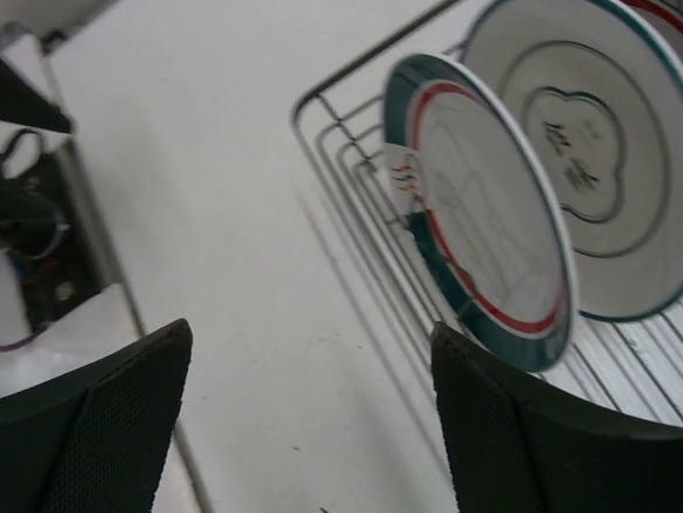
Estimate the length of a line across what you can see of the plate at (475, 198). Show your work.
Real size ~ 18.0 cm
Edge pixels: (408, 57), (554, 362)
Size in the image = sqrt((554 - 408)**2 + (362 - 57)**2) = 338 px
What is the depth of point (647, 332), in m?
0.330
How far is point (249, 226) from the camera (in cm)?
44.8
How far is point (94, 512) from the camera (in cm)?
9.1
